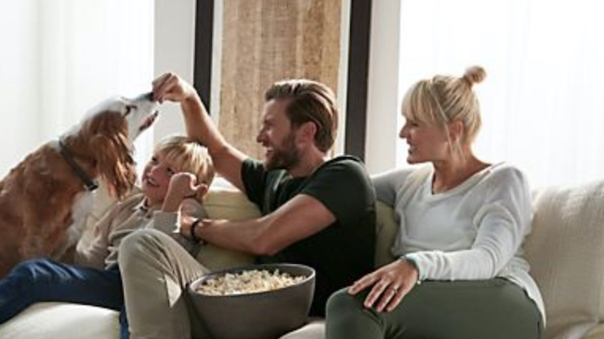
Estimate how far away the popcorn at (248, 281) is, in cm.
227.5
